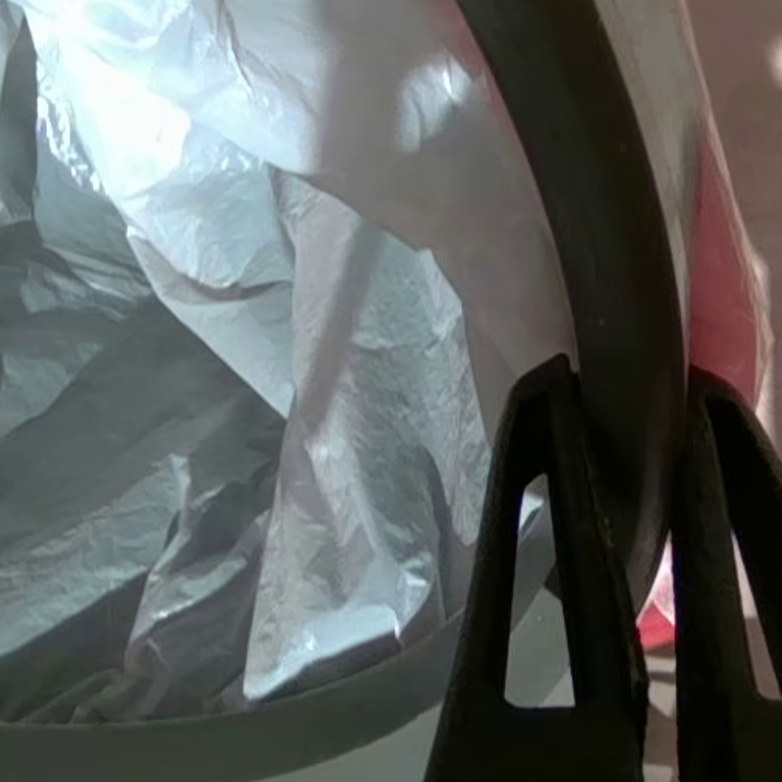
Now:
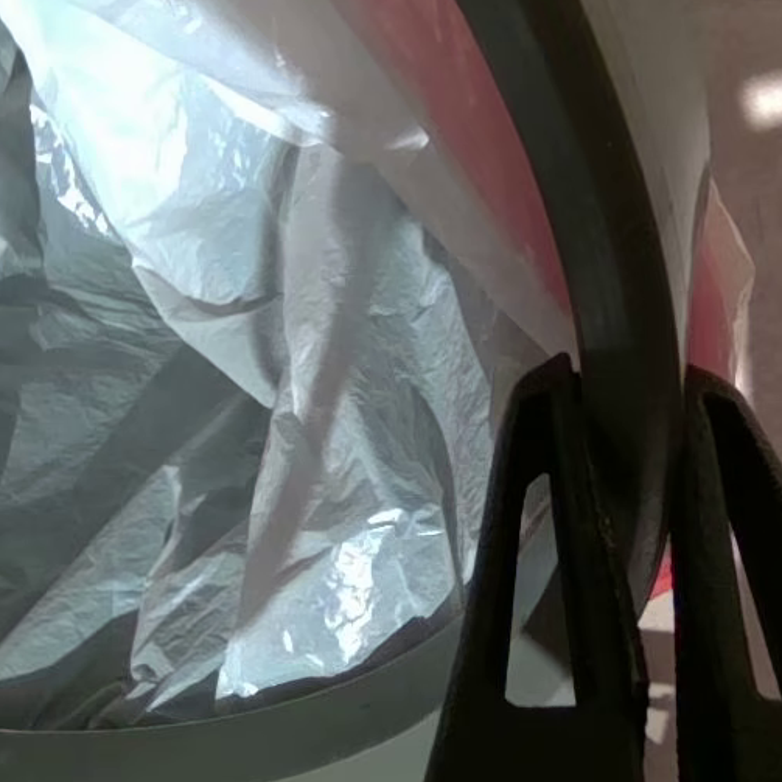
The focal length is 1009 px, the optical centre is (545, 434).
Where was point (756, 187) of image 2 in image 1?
out of view
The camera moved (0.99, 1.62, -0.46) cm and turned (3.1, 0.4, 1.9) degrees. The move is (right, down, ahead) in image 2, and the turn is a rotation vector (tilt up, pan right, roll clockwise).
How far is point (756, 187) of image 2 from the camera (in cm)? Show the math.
Same point in image 1: out of view, so can't triangulate
Depth: about 41.8 cm
